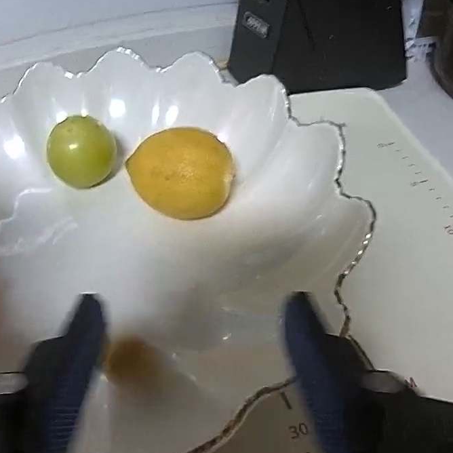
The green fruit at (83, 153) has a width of 4.9 centimeters.
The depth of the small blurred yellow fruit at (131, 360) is 19.7 centimeters.
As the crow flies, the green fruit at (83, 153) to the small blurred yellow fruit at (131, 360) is 13.5 centimeters.
